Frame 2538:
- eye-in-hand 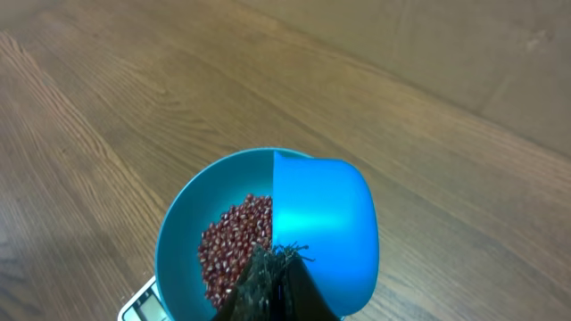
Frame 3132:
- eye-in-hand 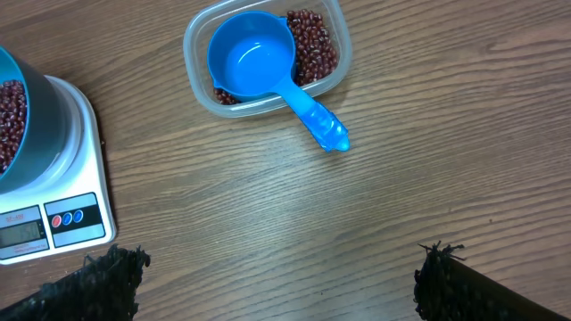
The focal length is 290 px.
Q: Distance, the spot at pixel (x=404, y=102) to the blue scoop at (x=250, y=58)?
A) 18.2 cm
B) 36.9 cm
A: A
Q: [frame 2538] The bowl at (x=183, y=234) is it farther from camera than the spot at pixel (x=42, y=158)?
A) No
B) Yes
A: A
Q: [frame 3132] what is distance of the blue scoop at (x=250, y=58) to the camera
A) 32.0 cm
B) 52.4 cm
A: A
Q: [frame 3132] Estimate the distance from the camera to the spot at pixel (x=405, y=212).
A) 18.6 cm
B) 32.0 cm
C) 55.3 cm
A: B
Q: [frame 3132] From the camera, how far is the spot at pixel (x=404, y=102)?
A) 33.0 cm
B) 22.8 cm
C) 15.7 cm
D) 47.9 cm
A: A
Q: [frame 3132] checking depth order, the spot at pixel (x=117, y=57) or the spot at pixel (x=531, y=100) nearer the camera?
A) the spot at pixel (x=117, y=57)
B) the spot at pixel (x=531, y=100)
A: B
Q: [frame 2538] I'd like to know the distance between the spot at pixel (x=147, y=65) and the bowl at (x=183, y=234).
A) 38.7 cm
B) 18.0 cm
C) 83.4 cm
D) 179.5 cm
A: A
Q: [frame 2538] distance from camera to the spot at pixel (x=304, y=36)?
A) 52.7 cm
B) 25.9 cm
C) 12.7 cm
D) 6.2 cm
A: A
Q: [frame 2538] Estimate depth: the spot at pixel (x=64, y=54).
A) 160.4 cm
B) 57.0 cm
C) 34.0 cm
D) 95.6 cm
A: B
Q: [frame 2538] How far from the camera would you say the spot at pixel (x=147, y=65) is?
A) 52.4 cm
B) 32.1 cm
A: A
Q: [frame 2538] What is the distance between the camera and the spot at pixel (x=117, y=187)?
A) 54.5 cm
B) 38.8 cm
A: B
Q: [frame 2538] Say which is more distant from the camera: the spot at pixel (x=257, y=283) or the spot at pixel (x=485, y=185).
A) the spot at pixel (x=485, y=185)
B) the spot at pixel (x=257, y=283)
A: A
